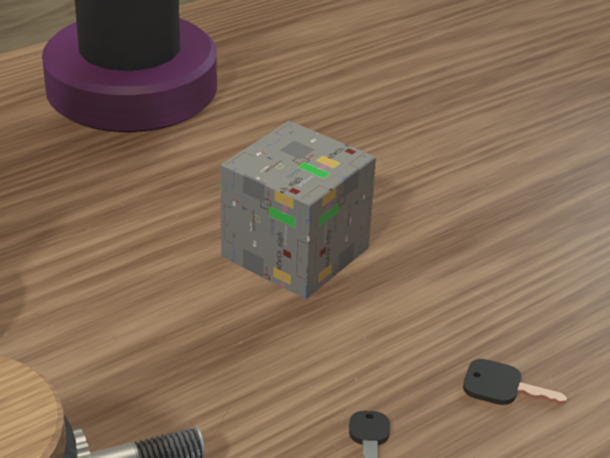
In this photo, does the box located at (296, 207) lie less than 150 centimeters from the point the shot was taken from? Answer yes or no. Answer: yes
How much distance separates the camera from the key located at (369, 430)? Answer: 58.3 centimeters
Pixel (349, 168) closer than pixel (505, 155)? Answer yes or no. Answer: yes
dist the box located at (296, 207) to the key located at (369, 430)? Answer: 12.7 centimeters
From where this photo was taken, how far away is pixel (386, 184)? Answer: 76.5 centimeters
Could you estimate how far pixel (42, 37) is from the camera? Answer: 118.5 centimeters
